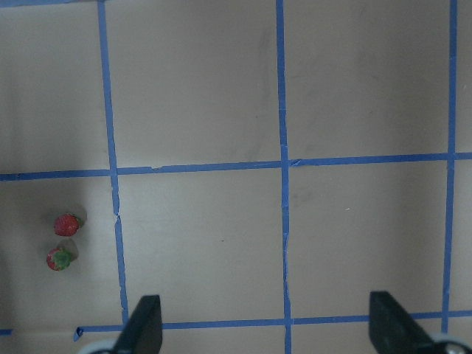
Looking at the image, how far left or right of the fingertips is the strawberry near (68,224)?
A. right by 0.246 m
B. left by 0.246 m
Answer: B.
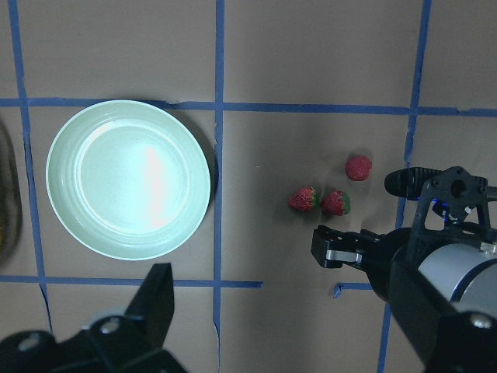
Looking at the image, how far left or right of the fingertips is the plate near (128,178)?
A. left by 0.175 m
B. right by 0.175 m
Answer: A.
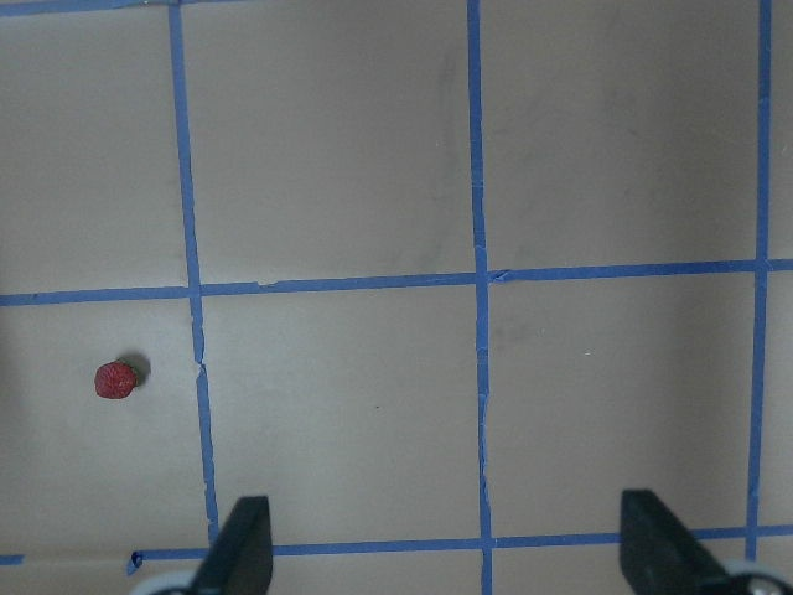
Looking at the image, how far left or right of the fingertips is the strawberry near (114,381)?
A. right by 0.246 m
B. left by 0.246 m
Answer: B.
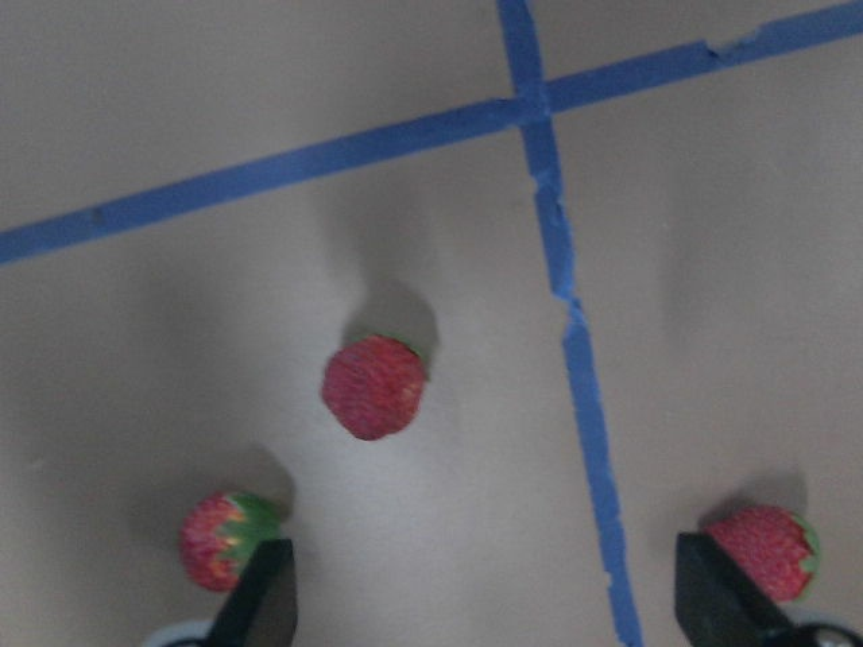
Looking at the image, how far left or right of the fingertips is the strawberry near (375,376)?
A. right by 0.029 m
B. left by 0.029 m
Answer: B.
